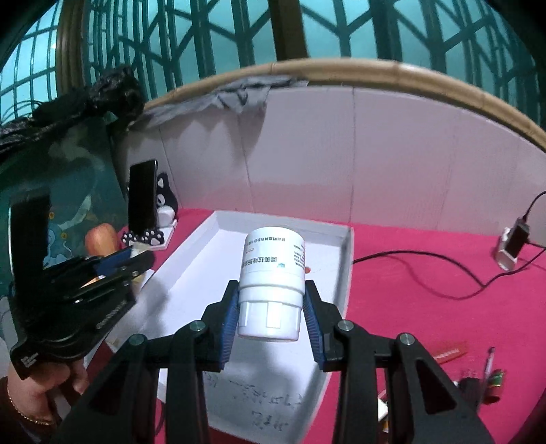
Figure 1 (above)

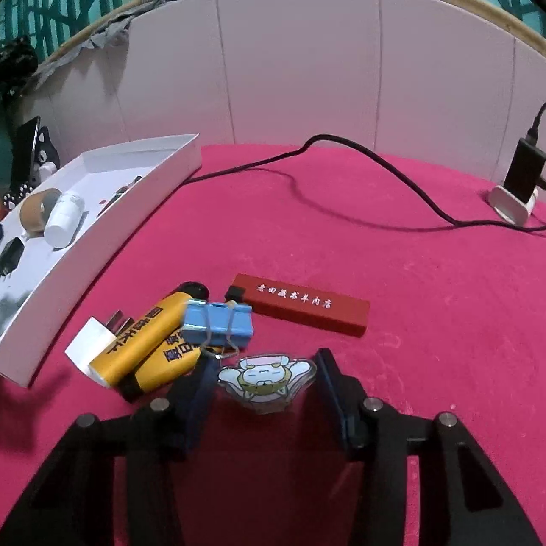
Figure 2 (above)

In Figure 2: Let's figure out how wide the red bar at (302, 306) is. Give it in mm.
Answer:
About 21 mm.
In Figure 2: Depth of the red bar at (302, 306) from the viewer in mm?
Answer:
Roughly 135 mm from the viewpoint.
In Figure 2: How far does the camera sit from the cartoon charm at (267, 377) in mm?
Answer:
Around 109 mm.
